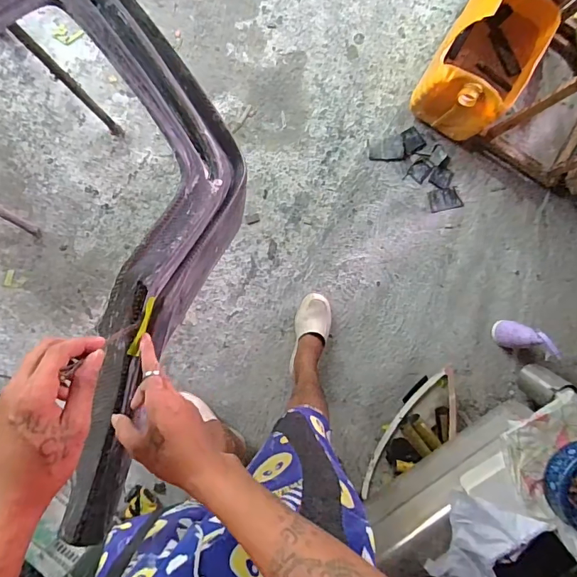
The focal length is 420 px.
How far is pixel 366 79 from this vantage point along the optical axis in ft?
4.571

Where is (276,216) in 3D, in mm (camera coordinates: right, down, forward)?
(-40, -230, 1316)

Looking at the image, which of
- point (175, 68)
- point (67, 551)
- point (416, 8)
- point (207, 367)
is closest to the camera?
point (175, 68)

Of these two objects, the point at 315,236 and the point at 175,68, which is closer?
the point at 175,68

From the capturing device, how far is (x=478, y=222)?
1.411m

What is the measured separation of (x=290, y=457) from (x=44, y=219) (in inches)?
40.27

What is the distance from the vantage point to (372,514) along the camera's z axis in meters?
1.184

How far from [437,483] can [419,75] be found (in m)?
1.240

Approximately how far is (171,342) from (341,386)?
53.3 cm

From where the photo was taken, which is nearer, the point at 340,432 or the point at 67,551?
the point at 67,551

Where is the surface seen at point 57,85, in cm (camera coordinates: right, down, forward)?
(-71.1, -62.6, 122.6)

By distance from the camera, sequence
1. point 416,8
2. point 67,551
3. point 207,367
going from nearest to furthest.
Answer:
point 67,551
point 207,367
point 416,8

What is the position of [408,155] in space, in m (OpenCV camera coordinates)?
(0.395, -0.442, 1.389)

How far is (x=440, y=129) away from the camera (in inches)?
54.55

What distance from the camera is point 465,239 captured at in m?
1.405

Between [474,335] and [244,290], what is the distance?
0.745 metres

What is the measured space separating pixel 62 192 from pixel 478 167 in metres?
1.347

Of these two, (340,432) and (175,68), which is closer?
(175,68)

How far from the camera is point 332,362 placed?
1334 mm

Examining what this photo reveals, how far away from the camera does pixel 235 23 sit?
132.8cm

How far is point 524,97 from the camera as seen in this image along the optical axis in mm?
1456

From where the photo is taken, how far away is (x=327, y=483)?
636 mm

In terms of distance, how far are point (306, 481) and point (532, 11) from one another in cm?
148.7
